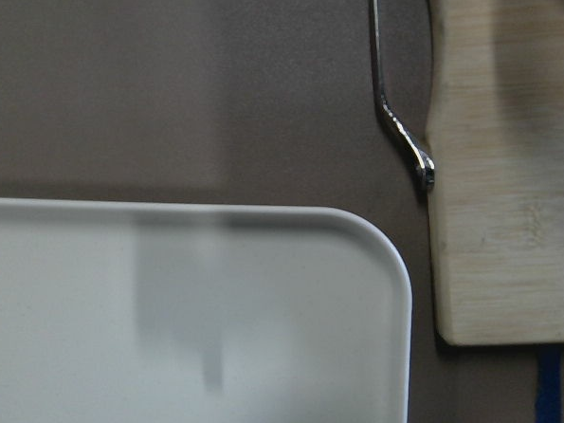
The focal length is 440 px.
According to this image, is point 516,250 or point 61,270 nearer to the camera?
point 516,250

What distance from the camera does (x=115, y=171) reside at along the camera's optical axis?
0.603 feet

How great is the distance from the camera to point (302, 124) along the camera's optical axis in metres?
0.175

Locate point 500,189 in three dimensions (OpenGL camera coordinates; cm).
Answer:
(7.8, 0.8, -15.4)

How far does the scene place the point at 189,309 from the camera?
0.181 meters

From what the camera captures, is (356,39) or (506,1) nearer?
(506,1)

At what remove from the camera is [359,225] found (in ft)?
0.548

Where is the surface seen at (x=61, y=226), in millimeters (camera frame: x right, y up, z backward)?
(-92, -6, -185)

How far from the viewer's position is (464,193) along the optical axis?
0.156 metres

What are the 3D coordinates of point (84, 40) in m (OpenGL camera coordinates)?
(-0.082, 0.071, -0.183)

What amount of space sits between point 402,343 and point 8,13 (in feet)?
0.693

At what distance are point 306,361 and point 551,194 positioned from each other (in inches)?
4.35

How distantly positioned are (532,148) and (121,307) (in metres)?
0.170

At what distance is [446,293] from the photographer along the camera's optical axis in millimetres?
159

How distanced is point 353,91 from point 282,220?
5.8 centimetres

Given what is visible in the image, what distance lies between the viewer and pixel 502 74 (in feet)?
0.501

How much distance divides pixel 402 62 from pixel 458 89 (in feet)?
0.087

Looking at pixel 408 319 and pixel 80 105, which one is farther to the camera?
pixel 80 105

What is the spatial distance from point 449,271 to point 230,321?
0.088 m

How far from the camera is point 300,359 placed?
177mm

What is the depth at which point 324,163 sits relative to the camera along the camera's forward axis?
17.5 centimetres
